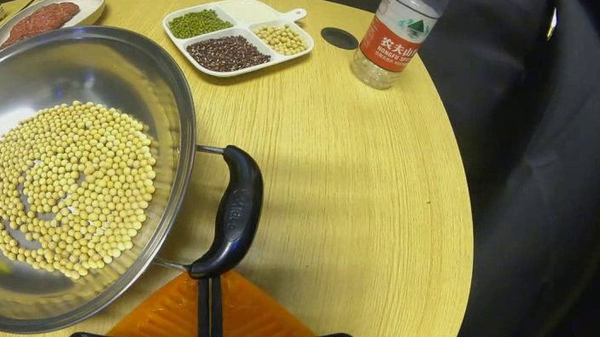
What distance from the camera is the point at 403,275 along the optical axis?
21.3 centimetres

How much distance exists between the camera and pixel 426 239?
237mm

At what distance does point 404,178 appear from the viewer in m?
0.263

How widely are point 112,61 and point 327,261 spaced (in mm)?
254

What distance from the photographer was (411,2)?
210 millimetres

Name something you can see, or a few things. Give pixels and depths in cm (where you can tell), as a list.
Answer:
- water bottle (403,15)
- steel pot (49,71): 15.8 cm

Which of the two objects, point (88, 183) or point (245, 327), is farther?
point (88, 183)

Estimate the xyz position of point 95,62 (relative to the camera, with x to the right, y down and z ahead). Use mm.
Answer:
(-170, -106, 171)

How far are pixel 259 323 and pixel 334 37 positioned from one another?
1.308 ft

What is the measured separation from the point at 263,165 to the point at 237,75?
0.123m

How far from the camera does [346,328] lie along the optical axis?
0.179 metres

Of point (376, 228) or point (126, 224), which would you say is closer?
point (126, 224)

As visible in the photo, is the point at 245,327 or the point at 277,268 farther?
the point at 277,268

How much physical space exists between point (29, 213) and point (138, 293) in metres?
0.114

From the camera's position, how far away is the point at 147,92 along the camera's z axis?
6.98 inches

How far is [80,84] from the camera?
0.179 meters

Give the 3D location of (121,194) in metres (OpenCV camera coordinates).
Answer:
(-0.127, 0.023, 0.168)

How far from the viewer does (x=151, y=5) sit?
31.4cm
